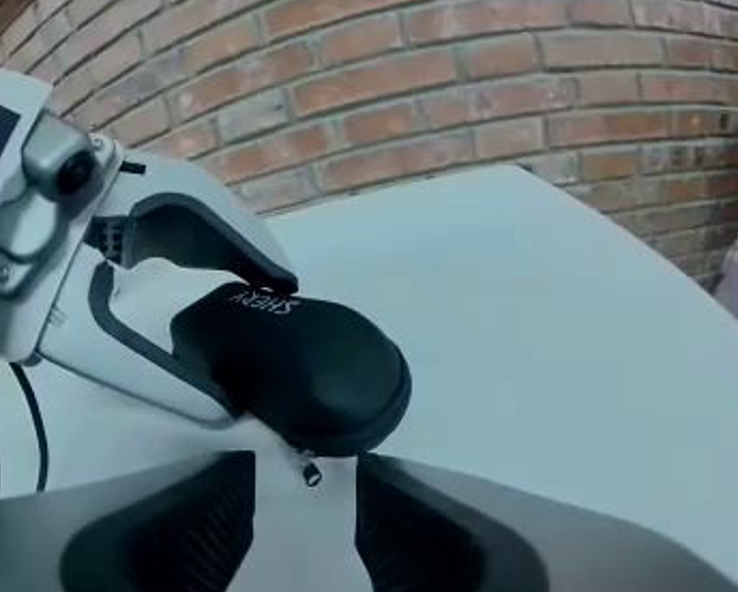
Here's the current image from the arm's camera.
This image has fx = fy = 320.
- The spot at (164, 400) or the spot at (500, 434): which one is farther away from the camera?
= spot at (500, 434)
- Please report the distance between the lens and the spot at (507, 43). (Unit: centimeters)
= 37.8
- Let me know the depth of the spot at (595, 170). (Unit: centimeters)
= 47.0
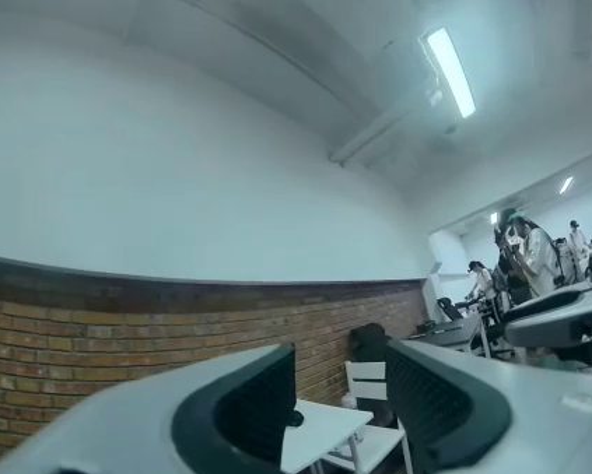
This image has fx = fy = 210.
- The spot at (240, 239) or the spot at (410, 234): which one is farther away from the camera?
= spot at (410, 234)
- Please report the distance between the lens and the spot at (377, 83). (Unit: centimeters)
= 183.3
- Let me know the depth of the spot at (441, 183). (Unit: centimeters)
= 276.0
